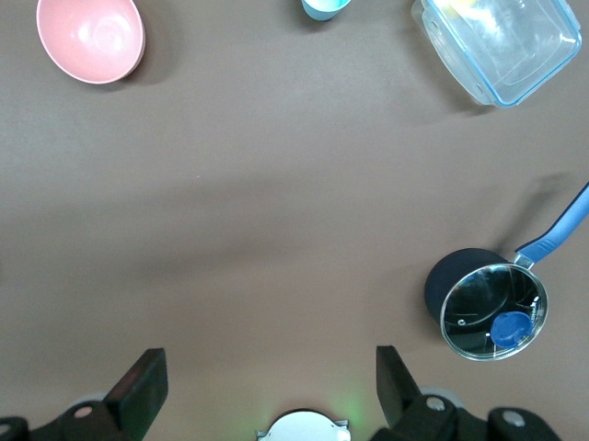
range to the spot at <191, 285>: 62.4 cm
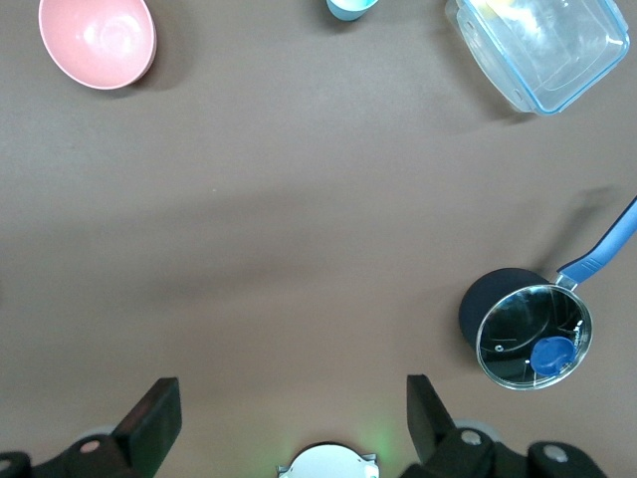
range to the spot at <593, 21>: 49.4 cm
